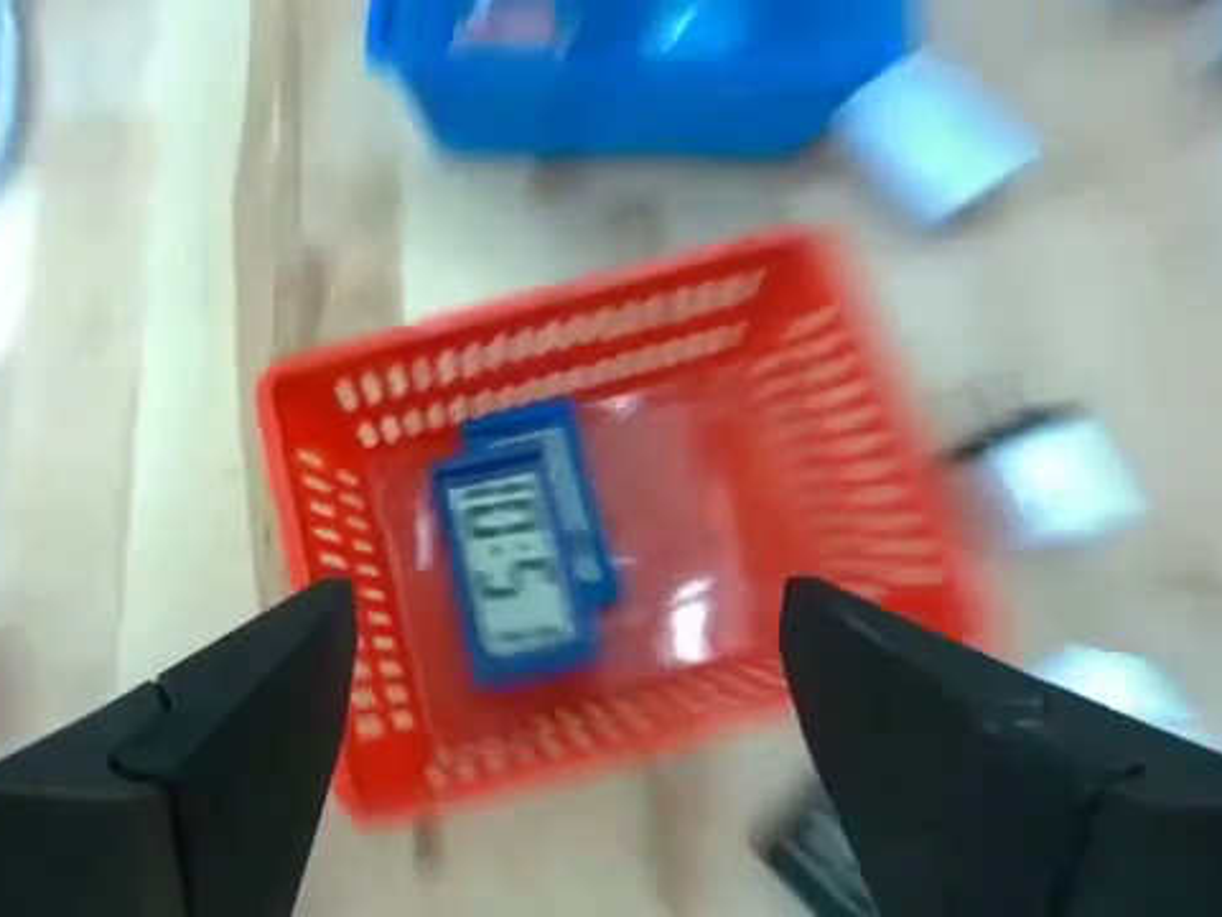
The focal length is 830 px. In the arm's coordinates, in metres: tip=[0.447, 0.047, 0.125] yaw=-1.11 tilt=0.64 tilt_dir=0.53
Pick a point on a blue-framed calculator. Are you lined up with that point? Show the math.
Blue-framed calculator: at (530, 625)
Spot straight below the gripper: (564, 658)
Gap right in the image: about -0.008 m
Gap up in the image: about 0.008 m
Image right, in the arm's axes = (cos(yaw), sin(yaw)) = (cos(-1.11), sin(-1.11)) = (0.445, -0.896)
Image up, in the arm's axes = (-sin(yaw), cos(yaw)) = (0.896, 0.445)
Move = gap right * image right + gap up * image up = -0.008 * (0.445, -0.896) + 0.008 * (0.896, 0.445) = (0.004, 0.011) m
New position = tip + move = (0.447, 0.047) + (0.004, 0.011) = (0.451, 0.058) m
Length of the move = sqrt(0.004^2 + 0.011^2) = 0.012 m
Lined up (within 0.02 m)? 0.012 < 0.02, so yes
